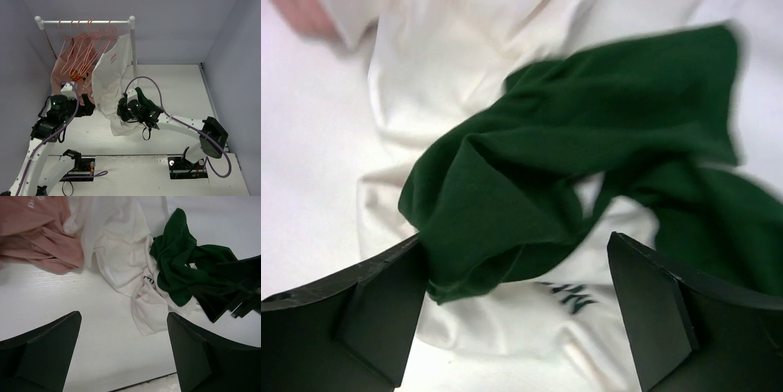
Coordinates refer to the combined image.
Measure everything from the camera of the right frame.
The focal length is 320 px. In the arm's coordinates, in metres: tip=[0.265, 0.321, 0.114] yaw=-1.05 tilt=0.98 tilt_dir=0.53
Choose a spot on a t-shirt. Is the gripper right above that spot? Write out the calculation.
T-shirt: pixel (571, 163)
Spot straight below the gripper: (519, 239)
Error right in the image ≈ 0.028 m
Error up in the image ≈ 0.041 m
Image right, in the arm's axes = (cos(yaw), sin(yaw)) = (cos(-1.05), sin(-1.05)) = (0.498, -0.867)
Image up, in the arm's axes = (-sin(yaw), cos(yaw)) = (0.867, 0.498)
Move = error right * image right + error up * image up = 0.028 * (0.498, -0.867) + 0.041 * (0.867, 0.498) = (0.049, -0.004) m
Target = tip + move = (0.265, 0.321) + (0.049, -0.004) = (0.314, 0.317) m
Distance to move = sqrt(0.049^2 + (-0.004)^2) = 0.049 m
Lined up (within 0.02 m)? 0.049 >= 0.02, so no
